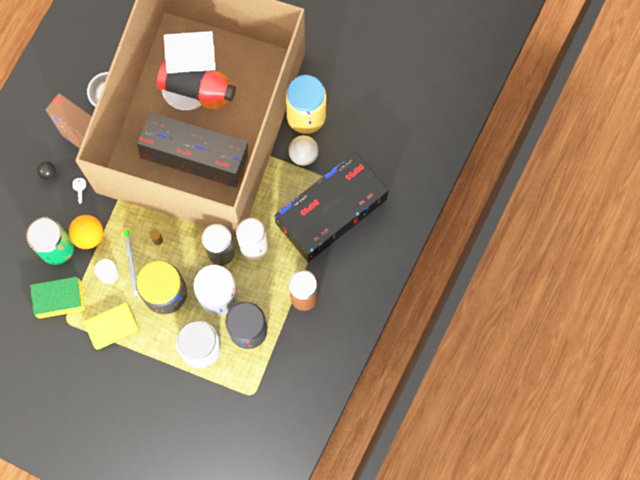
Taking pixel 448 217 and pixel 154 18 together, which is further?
pixel 448 217

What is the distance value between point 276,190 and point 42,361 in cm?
55.4

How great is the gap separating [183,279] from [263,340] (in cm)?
19.0

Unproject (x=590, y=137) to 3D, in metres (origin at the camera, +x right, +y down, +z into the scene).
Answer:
(0.734, -0.278, 3.435)

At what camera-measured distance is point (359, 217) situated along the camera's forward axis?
2421 millimetres

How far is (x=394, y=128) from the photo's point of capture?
2.507 m

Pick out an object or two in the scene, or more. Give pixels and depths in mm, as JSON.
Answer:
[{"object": "box", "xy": [331, 206], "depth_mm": 2394}]

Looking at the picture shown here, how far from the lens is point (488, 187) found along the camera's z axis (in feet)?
11.163

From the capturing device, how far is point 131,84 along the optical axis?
8.098 feet

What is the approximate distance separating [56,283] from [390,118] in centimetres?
72.5

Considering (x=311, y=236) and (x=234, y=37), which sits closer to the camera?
(x=311, y=236)

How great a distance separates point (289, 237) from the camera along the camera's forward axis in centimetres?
242.4

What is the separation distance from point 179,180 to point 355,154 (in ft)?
1.150

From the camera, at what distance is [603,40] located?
11.476 ft

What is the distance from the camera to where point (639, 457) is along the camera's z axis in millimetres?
3244

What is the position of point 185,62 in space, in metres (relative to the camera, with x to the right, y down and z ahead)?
(-0.250, -0.330, 2.352)

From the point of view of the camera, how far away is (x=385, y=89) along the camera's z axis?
8.285ft

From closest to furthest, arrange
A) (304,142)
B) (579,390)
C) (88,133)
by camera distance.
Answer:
(88,133)
(304,142)
(579,390)
